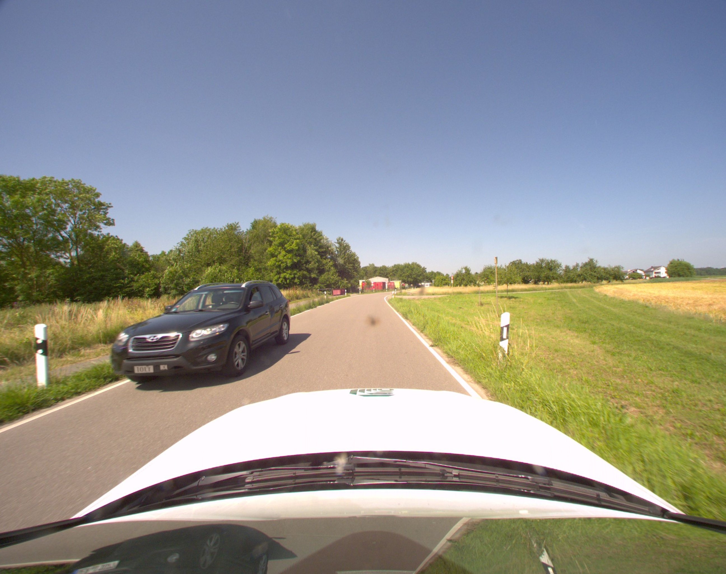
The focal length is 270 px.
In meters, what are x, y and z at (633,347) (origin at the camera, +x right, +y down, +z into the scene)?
(8.07, 1.86, 8.27)

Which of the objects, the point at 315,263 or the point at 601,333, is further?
the point at 315,263

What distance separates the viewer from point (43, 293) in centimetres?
3221

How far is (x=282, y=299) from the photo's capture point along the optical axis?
7926 millimetres

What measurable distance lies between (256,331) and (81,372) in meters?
2.97

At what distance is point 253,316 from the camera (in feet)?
18.5

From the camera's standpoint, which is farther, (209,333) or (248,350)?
(248,350)

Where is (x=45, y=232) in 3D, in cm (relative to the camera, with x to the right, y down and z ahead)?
(-3576, -583, 3015)

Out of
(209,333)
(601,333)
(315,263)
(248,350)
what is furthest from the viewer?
(315,263)

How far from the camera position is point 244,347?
207 inches

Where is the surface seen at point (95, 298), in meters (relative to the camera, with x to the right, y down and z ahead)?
(-33.90, 1.62, 33.78)

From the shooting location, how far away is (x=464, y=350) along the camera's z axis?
5.62 metres

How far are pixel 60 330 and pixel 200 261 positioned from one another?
130 ft

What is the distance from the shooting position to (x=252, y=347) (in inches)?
220

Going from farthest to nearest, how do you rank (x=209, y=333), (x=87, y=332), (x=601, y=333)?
(x=601, y=333) → (x=87, y=332) → (x=209, y=333)

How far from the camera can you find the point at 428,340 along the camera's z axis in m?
7.62

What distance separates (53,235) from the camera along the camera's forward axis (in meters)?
29.8

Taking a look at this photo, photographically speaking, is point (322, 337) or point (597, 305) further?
point (597, 305)

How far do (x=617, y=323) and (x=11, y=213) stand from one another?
171 feet

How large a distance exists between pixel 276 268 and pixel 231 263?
22.2 ft

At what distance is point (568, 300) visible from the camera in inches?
1151

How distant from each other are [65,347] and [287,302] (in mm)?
6700

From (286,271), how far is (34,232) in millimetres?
27785
